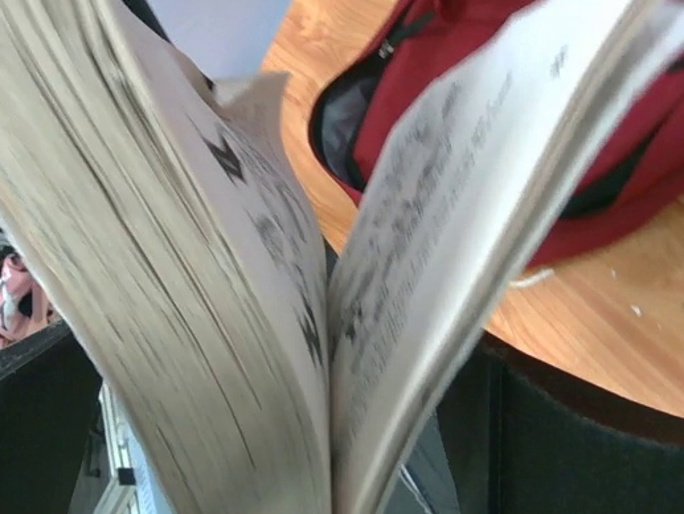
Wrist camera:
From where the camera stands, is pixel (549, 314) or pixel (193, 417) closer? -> pixel (193, 417)
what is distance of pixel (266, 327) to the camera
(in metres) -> 0.101
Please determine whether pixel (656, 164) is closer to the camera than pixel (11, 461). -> No.
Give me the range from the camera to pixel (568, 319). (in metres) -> 0.376
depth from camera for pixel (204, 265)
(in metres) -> 0.096
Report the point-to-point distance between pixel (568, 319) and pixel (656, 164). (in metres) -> 0.113
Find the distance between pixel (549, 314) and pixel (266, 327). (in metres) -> 0.323
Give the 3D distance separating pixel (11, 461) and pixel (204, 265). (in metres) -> 0.046
